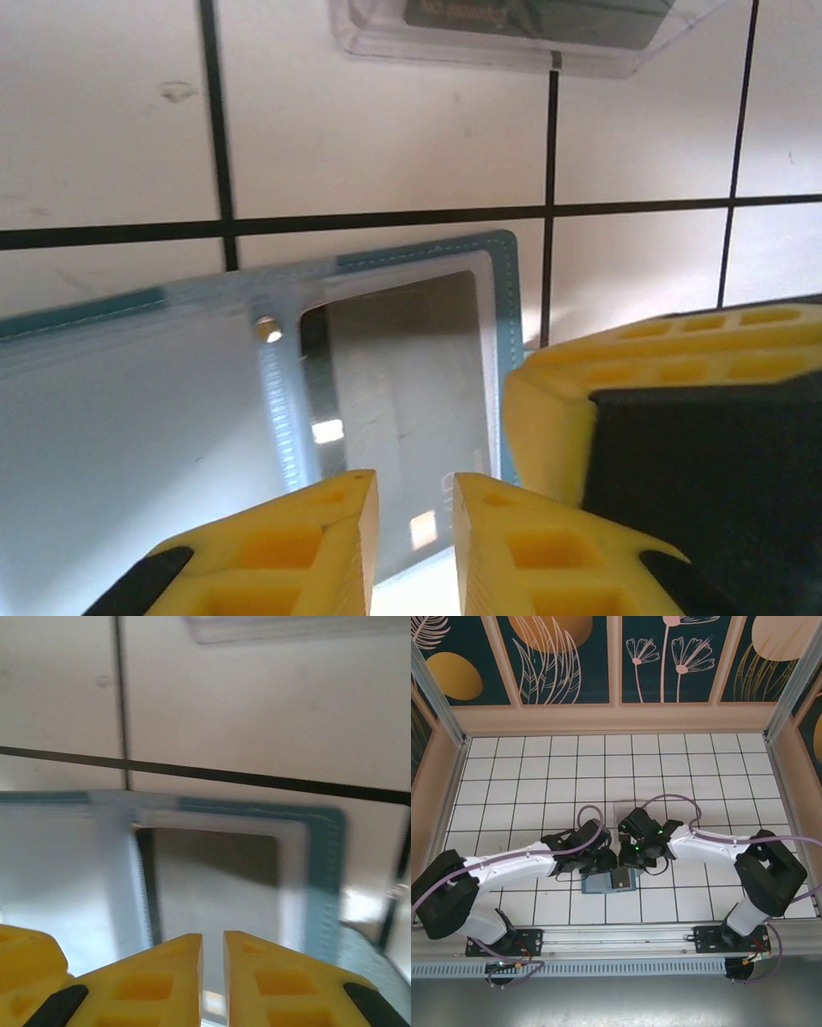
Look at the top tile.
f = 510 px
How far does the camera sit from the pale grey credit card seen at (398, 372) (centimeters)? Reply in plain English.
That's 14.2 centimeters.

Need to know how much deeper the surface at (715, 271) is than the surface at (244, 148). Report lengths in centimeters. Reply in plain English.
9.5 centimeters behind.

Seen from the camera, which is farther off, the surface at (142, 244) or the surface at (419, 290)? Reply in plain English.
Looks like the surface at (419, 290).

